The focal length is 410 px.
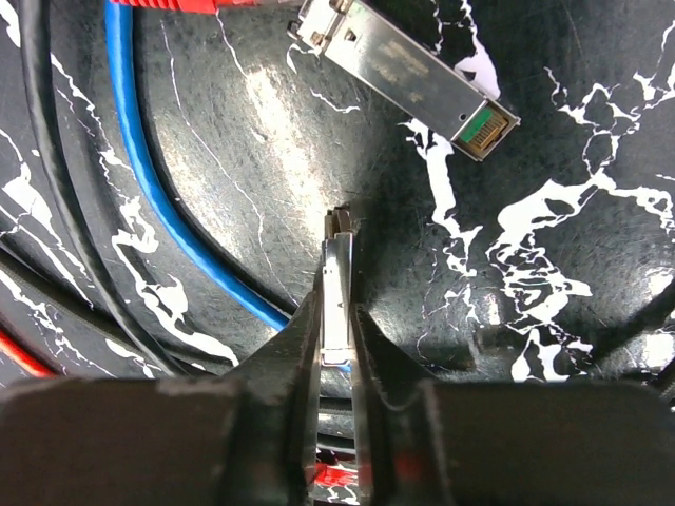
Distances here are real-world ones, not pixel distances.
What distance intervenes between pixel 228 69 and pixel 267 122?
0.017m

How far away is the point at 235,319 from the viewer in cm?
16.7

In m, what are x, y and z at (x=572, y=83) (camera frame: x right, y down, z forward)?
(0.054, -0.041, 0.096)

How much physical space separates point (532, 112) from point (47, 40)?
12.3cm

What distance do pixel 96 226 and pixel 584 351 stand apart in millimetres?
180

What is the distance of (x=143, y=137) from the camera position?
4.84 inches

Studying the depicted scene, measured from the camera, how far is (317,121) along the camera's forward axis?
113mm

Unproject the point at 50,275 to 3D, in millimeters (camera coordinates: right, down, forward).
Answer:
(-124, 8, 173)

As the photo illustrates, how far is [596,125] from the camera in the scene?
0.328 ft

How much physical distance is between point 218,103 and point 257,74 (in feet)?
0.049

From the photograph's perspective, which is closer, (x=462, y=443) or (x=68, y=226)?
(x=462, y=443)

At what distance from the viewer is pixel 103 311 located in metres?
0.181

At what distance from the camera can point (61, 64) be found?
117 mm

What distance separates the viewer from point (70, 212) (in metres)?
0.134

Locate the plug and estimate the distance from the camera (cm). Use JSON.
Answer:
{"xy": [338, 276], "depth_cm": 13.1}

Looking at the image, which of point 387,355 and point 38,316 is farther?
point 38,316

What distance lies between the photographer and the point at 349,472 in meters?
0.213

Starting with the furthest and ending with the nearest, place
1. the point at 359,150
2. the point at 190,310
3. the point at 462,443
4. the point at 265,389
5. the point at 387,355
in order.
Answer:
the point at 190,310 > the point at 359,150 > the point at 387,355 > the point at 265,389 > the point at 462,443
